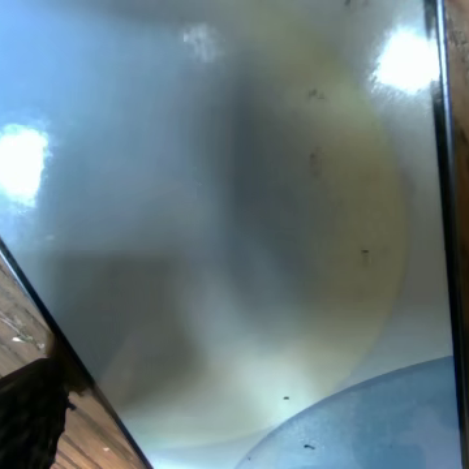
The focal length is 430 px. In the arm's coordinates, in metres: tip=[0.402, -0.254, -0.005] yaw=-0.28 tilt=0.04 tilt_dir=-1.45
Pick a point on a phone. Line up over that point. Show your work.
Phone: pixel (193, 150)
Where the gripper would land: (263, 382)
Offset right in the image ≈ -0.012 m
Offset up in the image ≈ 0.054 m
Image right, in the arm's axes = (cos(yaw), sin(yaw)) = (cos(-0.28), sin(-0.28)) = (0.961, -0.276)
Image up, in the arm's axes = (-sin(yaw), cos(yaw)) = (0.276, 0.961)
Move = offset right × image right + offset up × image up = -0.012 × (0.961, -0.276) + 0.054 × (0.276, 0.961) = (0.003, 0.055) m
Goal = tip + move = (0.402, -0.254) + (0.003, 0.055) = (0.405, -0.199) m
Distance to move = √(0.003² + 0.055²) = 0.055 m
Lined up before moving (within 0.02 m)? 0.055 ≥ 0.02, so no
